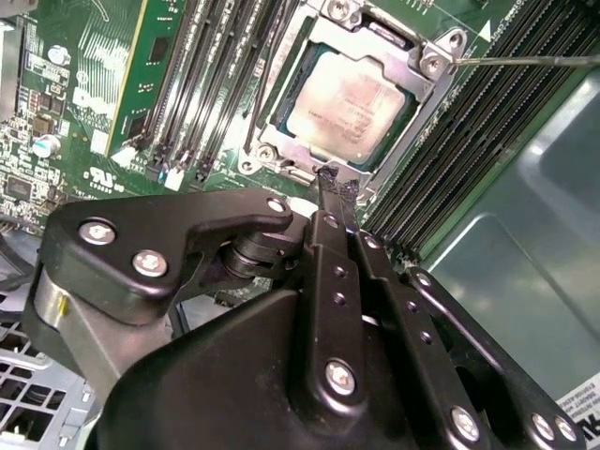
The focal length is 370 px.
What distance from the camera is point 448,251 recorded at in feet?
0.69

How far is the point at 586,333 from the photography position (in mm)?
128

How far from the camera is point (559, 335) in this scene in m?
0.14

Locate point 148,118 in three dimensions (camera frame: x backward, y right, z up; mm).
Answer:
(-166, -67, 47)

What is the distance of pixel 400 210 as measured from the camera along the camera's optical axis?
201mm

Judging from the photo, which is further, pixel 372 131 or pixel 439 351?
pixel 372 131

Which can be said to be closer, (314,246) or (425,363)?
(425,363)

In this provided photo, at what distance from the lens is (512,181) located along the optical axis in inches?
7.30

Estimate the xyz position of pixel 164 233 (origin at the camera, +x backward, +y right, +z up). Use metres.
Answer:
(-0.080, -0.029, -0.002)

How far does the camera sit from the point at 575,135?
165 mm

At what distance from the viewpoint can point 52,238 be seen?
6.7 centimetres

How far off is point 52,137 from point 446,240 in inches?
8.34

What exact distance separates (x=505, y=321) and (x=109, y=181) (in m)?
0.20

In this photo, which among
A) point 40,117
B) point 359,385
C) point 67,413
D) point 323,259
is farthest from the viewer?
point 67,413

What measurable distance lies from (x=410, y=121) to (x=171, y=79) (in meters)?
0.11

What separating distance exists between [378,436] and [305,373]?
0.058ft

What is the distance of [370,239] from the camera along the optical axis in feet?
0.42

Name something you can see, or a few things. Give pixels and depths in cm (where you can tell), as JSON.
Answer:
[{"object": "thin wire lever", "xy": [525, 60]}, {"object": "cpu cover", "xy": [375, 42], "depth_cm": 15.1}]
